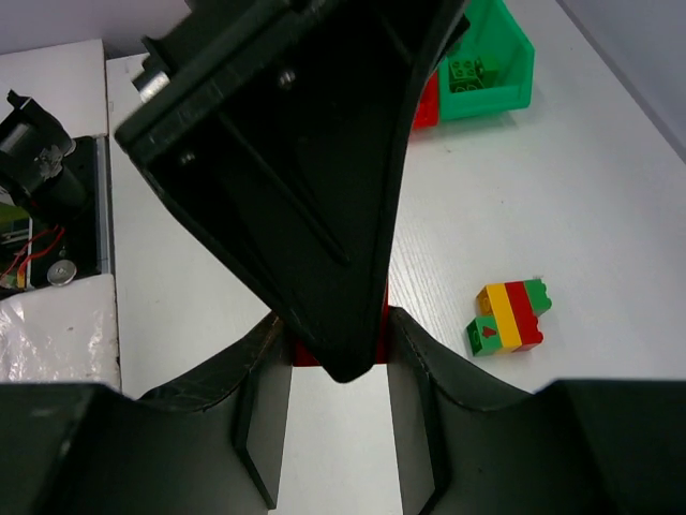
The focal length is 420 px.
1. From the camera, how far is the surface at (280, 391)? Round it.
11 cm.
2. Looking at this photo, what's the depth of the surface at (189, 107)? Round it.
9 cm.
3. In this picture, how far from the camera is the surface at (474, 342)? Round it.
41 cm.
